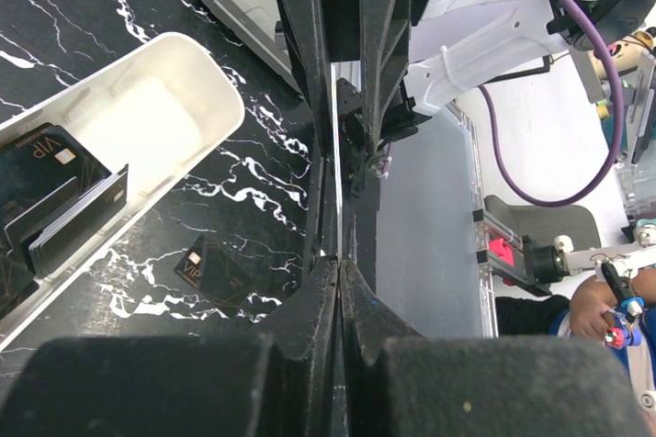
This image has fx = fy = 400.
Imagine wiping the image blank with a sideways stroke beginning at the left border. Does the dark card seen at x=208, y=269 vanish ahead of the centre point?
Yes.
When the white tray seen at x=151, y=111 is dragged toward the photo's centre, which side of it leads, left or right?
Right.
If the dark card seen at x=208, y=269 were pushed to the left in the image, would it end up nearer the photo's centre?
No.
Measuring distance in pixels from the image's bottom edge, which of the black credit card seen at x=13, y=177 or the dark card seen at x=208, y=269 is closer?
The dark card.
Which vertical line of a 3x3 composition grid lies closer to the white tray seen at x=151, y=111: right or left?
Left.
